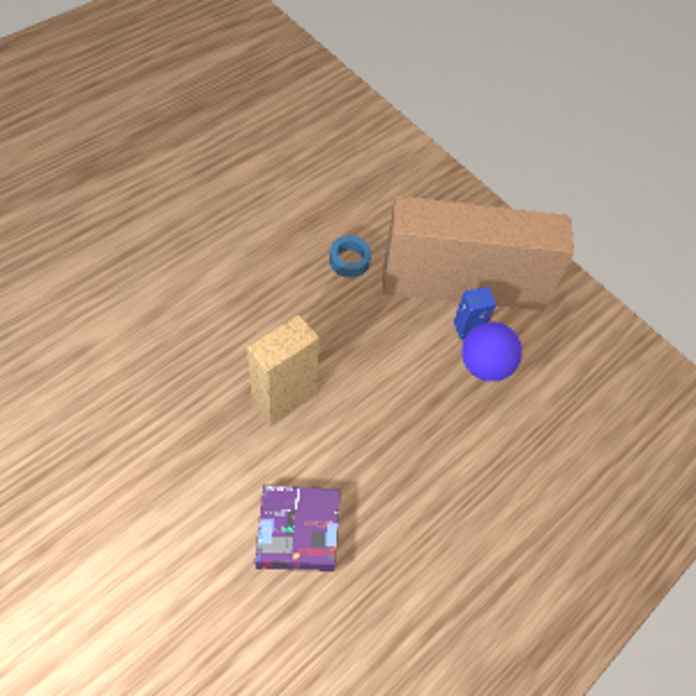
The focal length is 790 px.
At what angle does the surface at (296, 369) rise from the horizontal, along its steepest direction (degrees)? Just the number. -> 90
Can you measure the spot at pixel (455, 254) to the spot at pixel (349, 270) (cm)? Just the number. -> 13.9
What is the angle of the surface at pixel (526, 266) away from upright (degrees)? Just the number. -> 0
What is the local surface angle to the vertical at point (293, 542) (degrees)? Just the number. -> 90
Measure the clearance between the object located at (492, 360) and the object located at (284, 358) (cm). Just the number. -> 16.3
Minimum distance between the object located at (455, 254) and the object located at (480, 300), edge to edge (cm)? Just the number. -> 1.9
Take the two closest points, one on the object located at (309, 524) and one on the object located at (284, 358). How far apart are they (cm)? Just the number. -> 7.2
